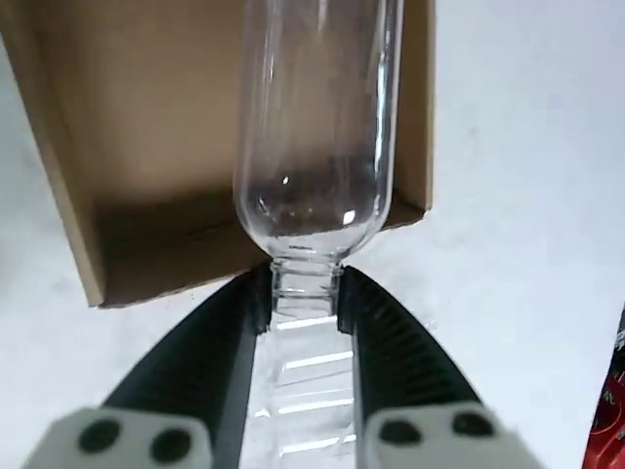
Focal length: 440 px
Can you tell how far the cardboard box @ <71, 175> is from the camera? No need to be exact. 17 cm.
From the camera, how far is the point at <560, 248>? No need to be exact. 35 cm.
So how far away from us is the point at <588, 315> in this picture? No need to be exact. 39 cm.
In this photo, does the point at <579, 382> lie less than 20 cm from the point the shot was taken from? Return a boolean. False
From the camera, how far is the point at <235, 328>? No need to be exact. 11 cm.
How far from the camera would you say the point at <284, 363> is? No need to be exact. 27 cm.
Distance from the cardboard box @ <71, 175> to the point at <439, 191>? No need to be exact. 21 cm.
